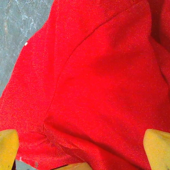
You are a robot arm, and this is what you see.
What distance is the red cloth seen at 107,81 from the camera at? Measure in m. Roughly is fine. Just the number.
0.12
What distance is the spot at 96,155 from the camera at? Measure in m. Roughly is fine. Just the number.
0.15
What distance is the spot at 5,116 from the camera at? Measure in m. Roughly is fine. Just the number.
0.30
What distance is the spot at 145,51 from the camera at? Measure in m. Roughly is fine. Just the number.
0.10
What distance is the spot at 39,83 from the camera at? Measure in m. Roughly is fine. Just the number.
0.18
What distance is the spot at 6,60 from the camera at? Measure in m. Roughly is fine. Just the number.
0.28
